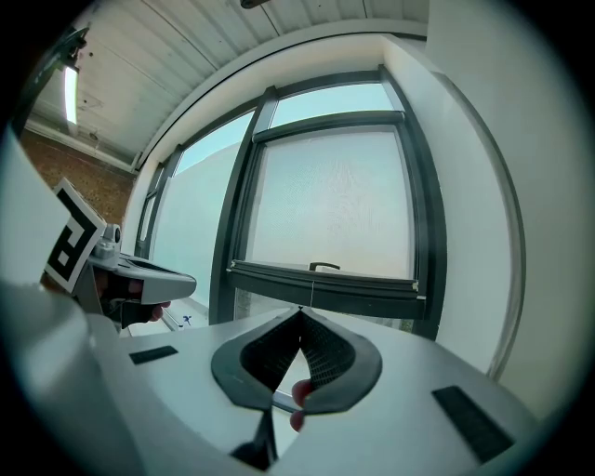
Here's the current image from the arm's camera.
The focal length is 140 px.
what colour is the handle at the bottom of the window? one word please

black

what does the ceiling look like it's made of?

it looks like ribbed metal sheeting.

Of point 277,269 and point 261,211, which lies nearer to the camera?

point 277,269

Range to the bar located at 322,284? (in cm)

49.2

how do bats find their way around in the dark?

most bats make high-pitched calls and listen for the echoes.

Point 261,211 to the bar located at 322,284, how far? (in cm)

49.0

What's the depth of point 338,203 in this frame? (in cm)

60.1

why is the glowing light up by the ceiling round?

it's not round, it's a long tube

